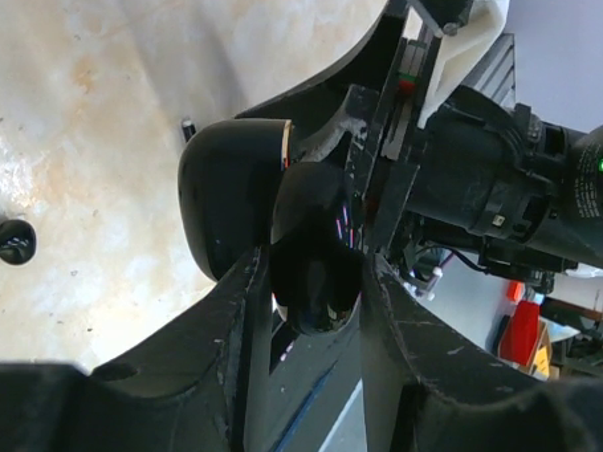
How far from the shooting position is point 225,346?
0.088 meters

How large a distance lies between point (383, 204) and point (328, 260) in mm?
119

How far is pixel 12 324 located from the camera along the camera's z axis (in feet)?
0.803

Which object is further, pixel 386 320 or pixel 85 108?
pixel 85 108

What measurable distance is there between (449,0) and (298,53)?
0.639ft

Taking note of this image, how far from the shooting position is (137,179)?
0.282 meters

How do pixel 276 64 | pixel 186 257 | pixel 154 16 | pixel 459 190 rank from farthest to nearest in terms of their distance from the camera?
pixel 276 64 > pixel 186 257 > pixel 154 16 > pixel 459 190

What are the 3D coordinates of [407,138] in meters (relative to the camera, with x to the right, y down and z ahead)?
(0.041, -0.034, 0.218)

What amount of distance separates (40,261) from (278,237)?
160 mm

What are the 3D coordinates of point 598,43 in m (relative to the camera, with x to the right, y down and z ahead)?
(0.367, -0.225, 0.683)

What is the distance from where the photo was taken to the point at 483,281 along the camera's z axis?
810mm

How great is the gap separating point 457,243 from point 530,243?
279 mm

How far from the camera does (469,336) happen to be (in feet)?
2.651

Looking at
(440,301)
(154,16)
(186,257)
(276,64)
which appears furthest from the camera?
(440,301)

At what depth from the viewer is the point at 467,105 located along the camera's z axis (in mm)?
247

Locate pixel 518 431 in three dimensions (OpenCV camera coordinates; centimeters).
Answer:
(1.6, 1.5, 4.2)

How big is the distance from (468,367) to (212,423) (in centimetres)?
3.6

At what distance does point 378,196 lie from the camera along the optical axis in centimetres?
24.6

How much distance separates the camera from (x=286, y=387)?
43.5 cm

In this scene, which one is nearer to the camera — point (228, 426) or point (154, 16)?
point (228, 426)

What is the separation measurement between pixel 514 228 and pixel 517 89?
60.4 centimetres

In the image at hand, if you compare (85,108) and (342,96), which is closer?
(85,108)

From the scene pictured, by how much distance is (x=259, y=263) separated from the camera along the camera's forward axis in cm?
13.4
